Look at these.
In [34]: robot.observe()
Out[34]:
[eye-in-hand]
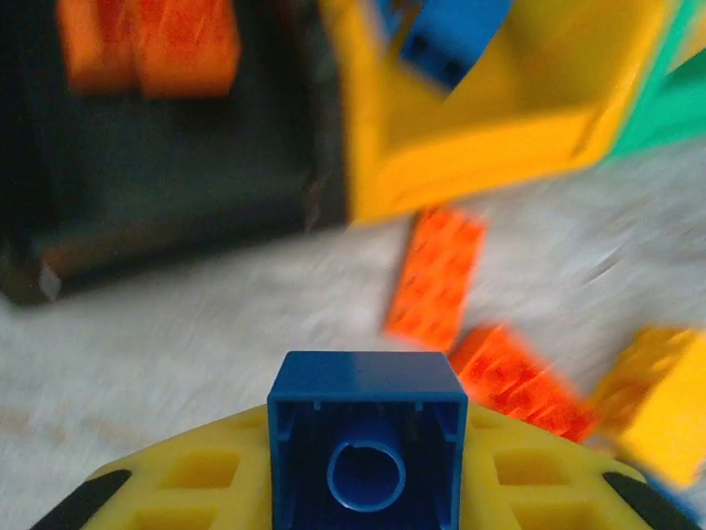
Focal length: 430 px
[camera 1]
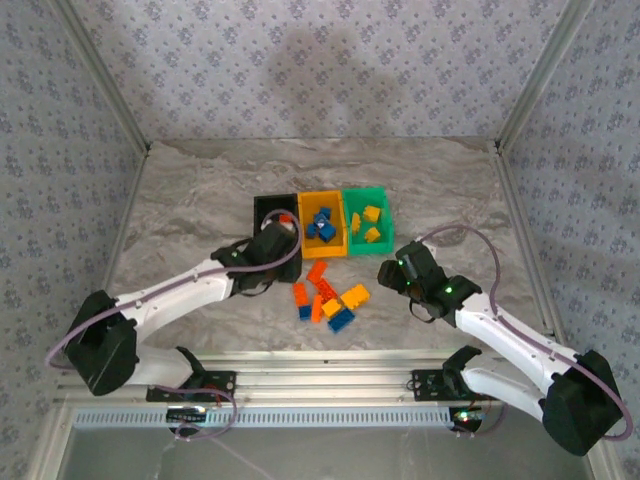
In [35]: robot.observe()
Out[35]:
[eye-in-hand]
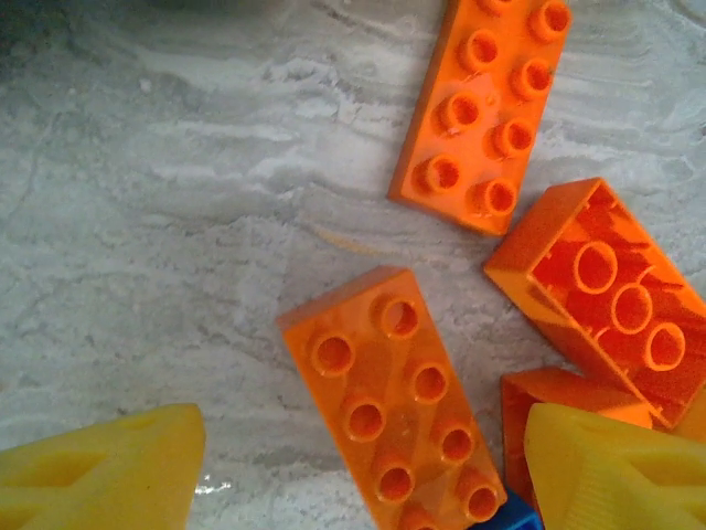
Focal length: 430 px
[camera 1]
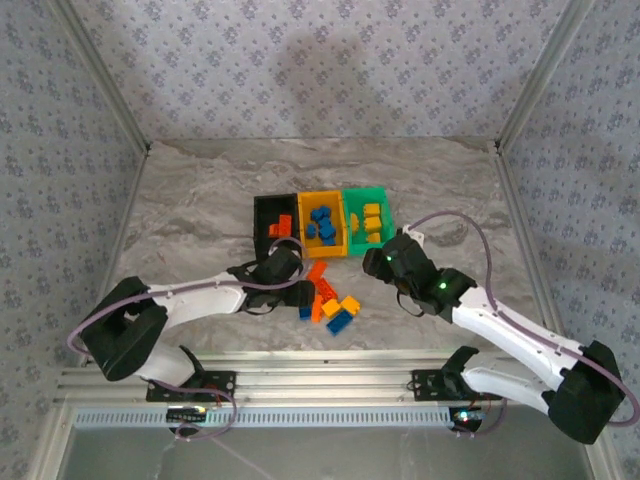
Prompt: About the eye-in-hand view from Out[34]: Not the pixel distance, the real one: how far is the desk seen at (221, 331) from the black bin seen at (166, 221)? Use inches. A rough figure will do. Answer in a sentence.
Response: A straight line from the desk seen at (221, 331) to the black bin seen at (166, 221) would be 2 inches long.

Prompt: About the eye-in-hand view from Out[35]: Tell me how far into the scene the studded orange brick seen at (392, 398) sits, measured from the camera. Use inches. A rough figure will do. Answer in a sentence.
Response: The studded orange brick seen at (392, 398) has a depth from the camera of 4 inches.

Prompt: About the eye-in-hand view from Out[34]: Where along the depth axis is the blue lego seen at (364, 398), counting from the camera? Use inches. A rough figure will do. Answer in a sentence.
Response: The blue lego seen at (364, 398) appears at a camera distance of 3 inches.

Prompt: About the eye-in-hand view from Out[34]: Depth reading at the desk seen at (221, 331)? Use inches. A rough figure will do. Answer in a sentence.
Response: From where the picture was taken, the desk seen at (221, 331) is about 7 inches away.

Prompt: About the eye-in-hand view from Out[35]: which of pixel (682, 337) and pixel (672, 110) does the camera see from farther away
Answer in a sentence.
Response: Given pixel (682, 337) and pixel (672, 110), the farther one from the lens is pixel (672, 110).

